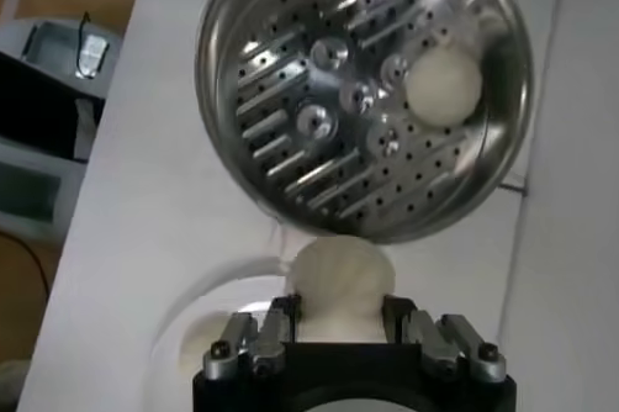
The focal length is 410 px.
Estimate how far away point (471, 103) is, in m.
0.39
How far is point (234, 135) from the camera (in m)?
0.40
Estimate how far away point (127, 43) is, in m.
0.55
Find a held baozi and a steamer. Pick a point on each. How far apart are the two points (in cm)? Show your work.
Held baozi: at (339, 283), depth ≈ 23.1 cm
Steamer: at (294, 53), depth ≈ 41.0 cm
Gap across the image ≈ 20.4 cm
Depth gap = 41.0 - 23.1 = 17.9 cm
Total distance = sqrt(gap across the image^2 + depth gap^2) = sqrt(20.4^2 + 17.9^2) = 27.1 cm
